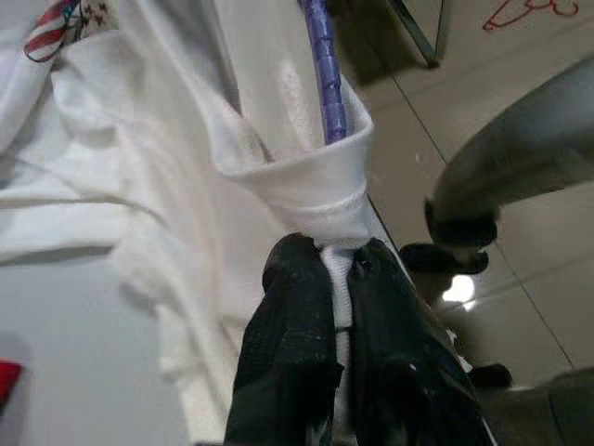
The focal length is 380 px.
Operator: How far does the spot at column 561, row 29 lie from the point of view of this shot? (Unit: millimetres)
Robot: 1056 millimetres
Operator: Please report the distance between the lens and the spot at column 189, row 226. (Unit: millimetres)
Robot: 187 millimetres
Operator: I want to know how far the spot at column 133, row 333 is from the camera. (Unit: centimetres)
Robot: 17.3 centimetres
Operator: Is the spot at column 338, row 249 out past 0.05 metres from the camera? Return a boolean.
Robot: True
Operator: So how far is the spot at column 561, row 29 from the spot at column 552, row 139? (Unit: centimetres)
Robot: 103.2 centimetres
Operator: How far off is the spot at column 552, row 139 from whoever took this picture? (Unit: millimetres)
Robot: 320 millimetres
